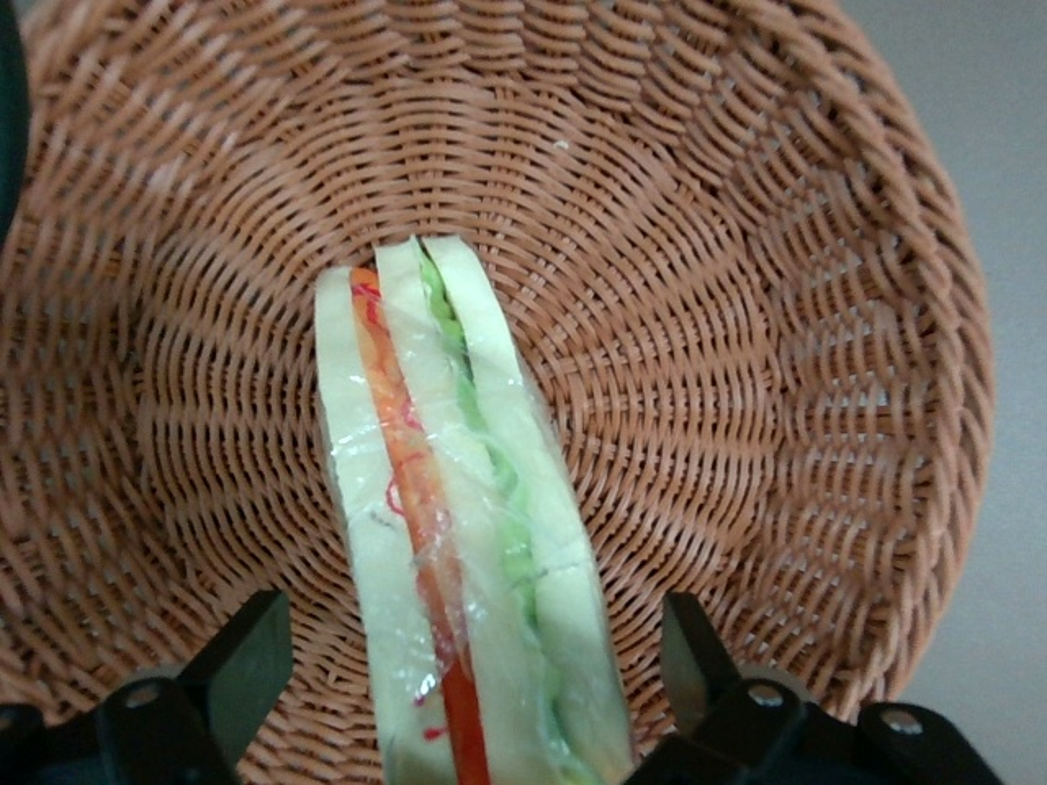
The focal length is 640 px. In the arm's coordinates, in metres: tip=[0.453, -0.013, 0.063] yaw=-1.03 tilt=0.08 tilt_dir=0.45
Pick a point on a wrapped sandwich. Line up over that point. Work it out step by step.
Wrapped sandwich: at (467, 540)
Where the gripper would land: (480, 604)
Offset right in the picture ~ 0.000 m
Offset up in the picture ~ 0.027 m
Picture right, in the arm's axes = (cos(yaw), sin(yaw)) = (cos(-1.03), sin(-1.03)) = (0.515, -0.857)
Picture up, in the arm's axes = (-sin(yaw), cos(yaw)) = (0.857, 0.515)
Move = offset right * picture right + offset up * picture up = 0.000 * (0.515, -0.857) + 0.027 * (0.857, 0.515) = (0.023, 0.014) m
New position = tip + move = (0.453, -0.013) + (0.023, 0.014) = (0.476, 0.001) m
Distance to move = sqrt(0.023**2 + 0.014**2) = 0.027 m
Already lined up (within 0.02 m)? 0.027 >= 0.02, so no
